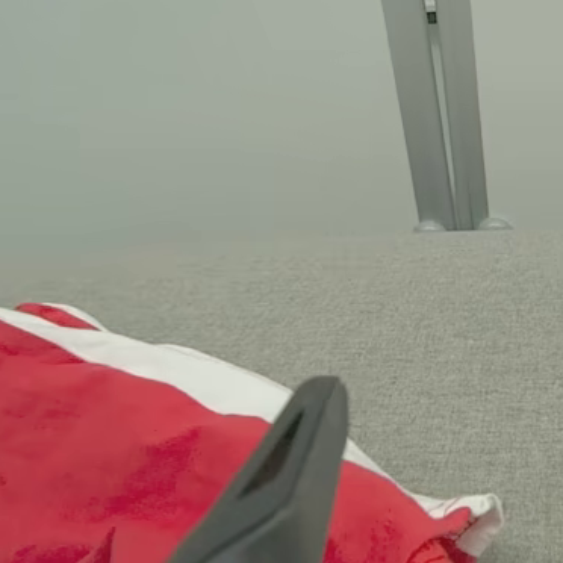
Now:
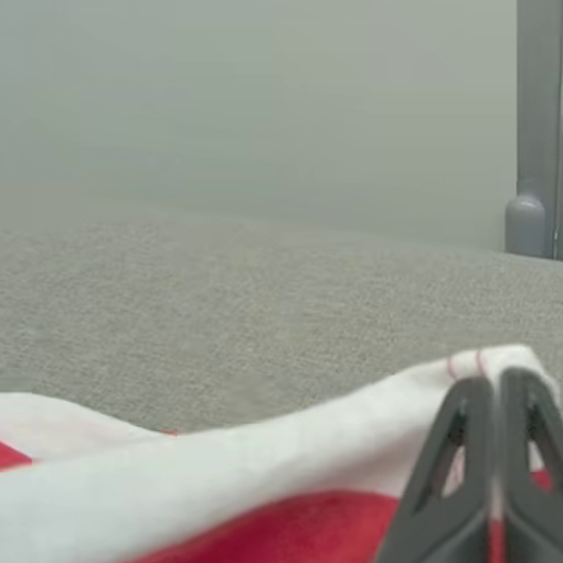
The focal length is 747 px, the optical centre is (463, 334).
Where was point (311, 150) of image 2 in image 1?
[224, 214]
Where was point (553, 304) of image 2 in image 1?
[453, 245]
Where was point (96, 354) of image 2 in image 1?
hidden
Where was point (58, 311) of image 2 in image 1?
hidden
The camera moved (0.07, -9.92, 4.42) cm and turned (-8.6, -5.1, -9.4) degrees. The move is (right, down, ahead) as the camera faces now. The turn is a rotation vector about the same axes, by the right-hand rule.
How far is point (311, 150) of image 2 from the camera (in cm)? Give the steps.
In image 1: (224, 214)
Lens distortion: small
Without the rotation = (224, 214) rotated by (8.6, 5.1, 9.4) degrees = (320, 67)
Disparity in y = 67 - 150 = -83 px
Pixels from centre = 67 - 334 = -267 px
Depth = (focal length * move down - pixels from centre * move ahead) / disparity = (747 * (-9.92) - (-267) * 4.42) / (-83) = (-7410.24 - (-1180.14)) / (-83) = -6230.1 / (-83) = 75.1 cm
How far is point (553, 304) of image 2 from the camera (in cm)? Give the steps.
In image 1: (453, 245)
Lens distortion: small
Without the rotation = (453, 245) rotated by (8.6, 5.1, 9.4) degrees = (545, 133)
Disparity in y = 133 - 304 = -171 px
Pixels from centre = 133 - 334 = -201 px
Depth = (focal length * move down - pixels from centre * move ahead) / disparity = (747 * (-9.92) - (-201) * 4.42) / (-171) = (-7410.24 - (-888.42)) / (-171) = -6521.82 / (-171) = 38.1 cm
